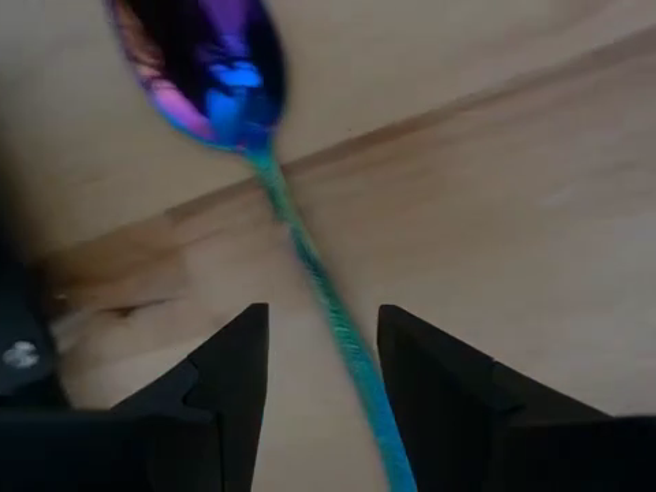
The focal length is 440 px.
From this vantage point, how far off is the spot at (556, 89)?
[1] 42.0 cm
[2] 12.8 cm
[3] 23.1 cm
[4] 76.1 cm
[2]
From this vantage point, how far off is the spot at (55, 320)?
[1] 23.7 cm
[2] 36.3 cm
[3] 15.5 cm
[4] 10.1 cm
[3]
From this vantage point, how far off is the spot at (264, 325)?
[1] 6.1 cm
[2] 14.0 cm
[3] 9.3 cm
[3]
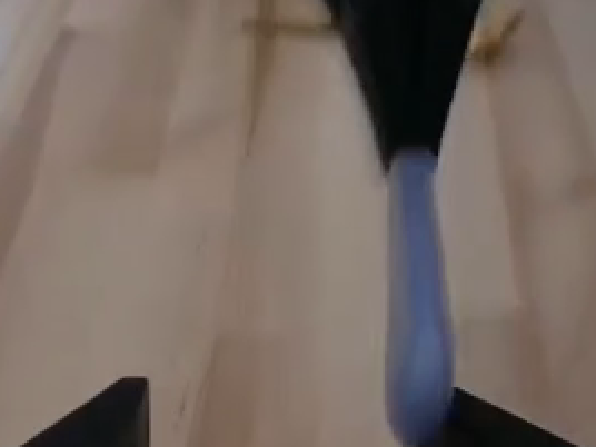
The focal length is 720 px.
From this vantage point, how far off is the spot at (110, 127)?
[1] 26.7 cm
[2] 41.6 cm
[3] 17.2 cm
[2]
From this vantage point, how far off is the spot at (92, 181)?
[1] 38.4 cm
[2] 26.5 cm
[1]
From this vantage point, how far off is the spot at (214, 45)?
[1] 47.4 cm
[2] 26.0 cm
[1]
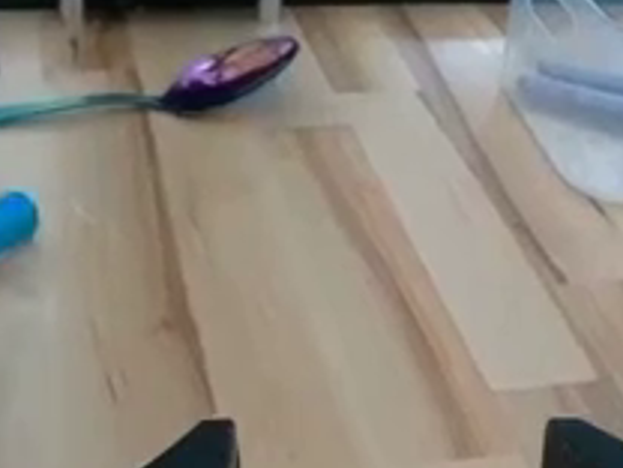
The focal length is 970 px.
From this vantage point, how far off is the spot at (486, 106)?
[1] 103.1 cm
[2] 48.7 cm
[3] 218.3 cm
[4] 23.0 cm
[2]
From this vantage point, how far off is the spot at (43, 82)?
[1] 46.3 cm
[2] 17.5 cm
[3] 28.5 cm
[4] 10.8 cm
[1]
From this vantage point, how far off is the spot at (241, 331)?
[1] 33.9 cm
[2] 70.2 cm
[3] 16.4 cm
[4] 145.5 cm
[1]
